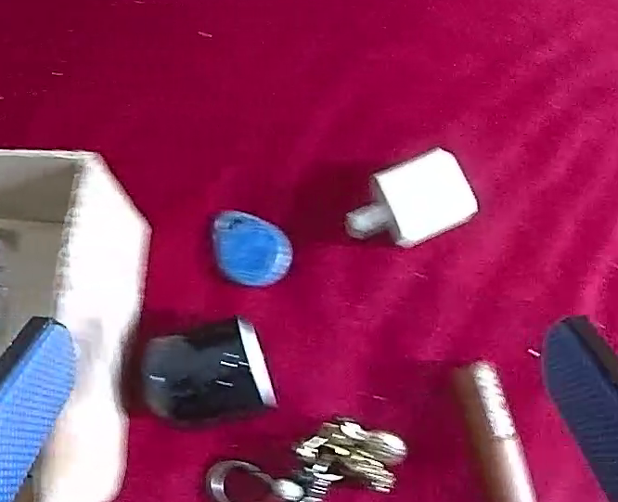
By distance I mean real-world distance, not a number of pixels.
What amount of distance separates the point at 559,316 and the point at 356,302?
86mm

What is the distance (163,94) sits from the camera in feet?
0.80

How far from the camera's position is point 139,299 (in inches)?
8.81

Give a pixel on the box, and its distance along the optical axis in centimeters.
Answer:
[101, 255], 17.9 centimeters

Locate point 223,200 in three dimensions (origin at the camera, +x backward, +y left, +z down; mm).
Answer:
(-234, 36, -20)

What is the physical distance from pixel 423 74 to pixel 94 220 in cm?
15.9

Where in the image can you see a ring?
(313, 473)

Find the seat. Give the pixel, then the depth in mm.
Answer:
(508, 32), 251 mm

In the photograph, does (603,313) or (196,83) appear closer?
(603,313)

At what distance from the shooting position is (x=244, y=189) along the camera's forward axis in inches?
9.23

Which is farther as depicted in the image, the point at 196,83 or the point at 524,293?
the point at 196,83

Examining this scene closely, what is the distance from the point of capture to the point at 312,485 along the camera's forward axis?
201mm

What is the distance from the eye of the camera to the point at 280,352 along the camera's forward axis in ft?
0.72

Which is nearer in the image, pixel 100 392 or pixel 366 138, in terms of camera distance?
pixel 100 392

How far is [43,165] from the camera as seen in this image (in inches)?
6.82

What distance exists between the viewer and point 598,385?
0.287 feet

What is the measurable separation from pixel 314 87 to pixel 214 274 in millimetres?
93

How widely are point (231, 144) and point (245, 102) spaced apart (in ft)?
0.07

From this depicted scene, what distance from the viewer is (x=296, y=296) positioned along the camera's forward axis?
225mm

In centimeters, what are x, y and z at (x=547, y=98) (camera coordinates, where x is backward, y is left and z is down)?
(-24.3, -11.2, -6.8)
